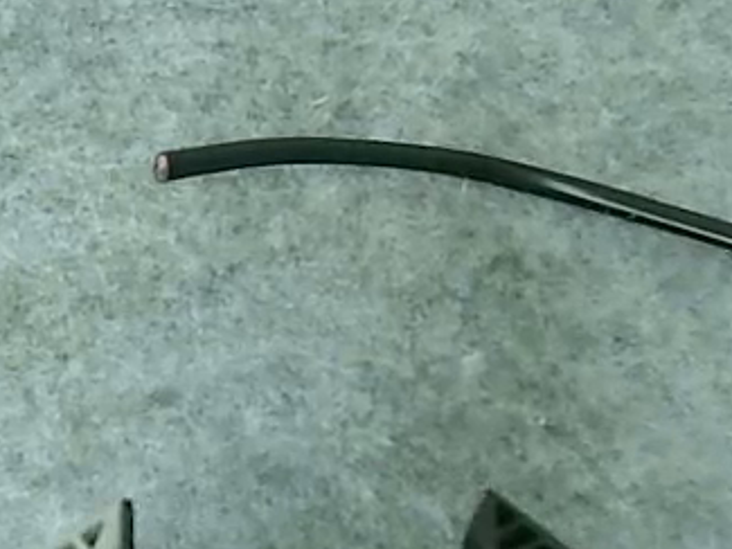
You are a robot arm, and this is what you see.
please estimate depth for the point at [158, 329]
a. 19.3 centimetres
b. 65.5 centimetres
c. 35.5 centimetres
a. 19.3 centimetres

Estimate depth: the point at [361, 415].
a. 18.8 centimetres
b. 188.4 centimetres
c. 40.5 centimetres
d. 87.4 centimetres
a. 18.8 centimetres

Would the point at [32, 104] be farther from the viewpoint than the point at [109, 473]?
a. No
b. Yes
b. Yes

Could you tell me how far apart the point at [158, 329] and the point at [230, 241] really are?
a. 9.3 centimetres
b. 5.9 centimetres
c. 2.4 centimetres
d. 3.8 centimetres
c. 2.4 centimetres

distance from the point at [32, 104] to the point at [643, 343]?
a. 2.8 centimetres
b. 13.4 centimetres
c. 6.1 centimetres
b. 13.4 centimetres

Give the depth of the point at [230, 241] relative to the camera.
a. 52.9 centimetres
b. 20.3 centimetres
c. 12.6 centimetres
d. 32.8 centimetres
b. 20.3 centimetres

